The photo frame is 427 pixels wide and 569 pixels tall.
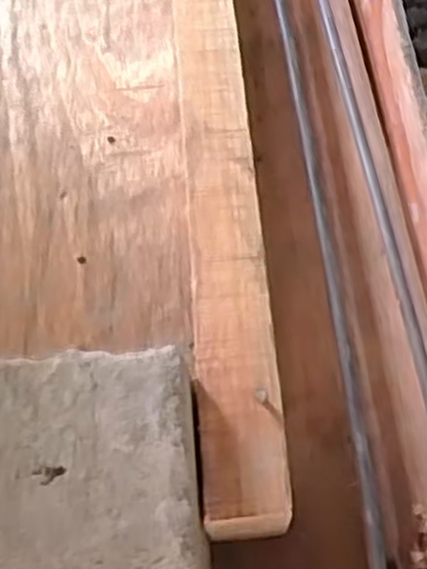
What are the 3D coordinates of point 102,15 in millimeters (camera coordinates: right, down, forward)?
(-72, -175, 494)

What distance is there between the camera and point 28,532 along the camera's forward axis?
272 millimetres

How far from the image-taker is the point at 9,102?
466 millimetres

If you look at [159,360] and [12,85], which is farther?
[12,85]

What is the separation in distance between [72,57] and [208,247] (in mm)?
204

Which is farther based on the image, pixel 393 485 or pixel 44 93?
pixel 44 93

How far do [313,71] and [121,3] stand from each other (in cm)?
14.3

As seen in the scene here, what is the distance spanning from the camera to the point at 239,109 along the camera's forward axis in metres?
0.380

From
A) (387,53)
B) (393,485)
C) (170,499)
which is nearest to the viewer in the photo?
(170,499)

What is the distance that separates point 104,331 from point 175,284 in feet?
0.138

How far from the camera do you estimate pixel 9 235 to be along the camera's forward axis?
420mm

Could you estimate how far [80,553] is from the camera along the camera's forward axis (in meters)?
0.268

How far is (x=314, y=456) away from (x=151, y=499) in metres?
0.105

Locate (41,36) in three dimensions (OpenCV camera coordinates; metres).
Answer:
(-0.109, -0.158, 0.490)

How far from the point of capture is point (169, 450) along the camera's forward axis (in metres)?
0.281

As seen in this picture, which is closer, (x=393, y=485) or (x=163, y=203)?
(x=393, y=485)

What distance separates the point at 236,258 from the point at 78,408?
9.7cm

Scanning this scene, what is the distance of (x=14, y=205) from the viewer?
0.429 m

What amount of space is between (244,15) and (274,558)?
325 mm

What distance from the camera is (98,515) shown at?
0.273 meters

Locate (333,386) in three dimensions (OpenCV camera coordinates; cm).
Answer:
(5.7, 4.8, 36.9)

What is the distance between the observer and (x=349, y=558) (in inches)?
12.95

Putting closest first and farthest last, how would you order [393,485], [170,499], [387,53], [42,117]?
1. [170,499]
2. [393,485]
3. [387,53]
4. [42,117]
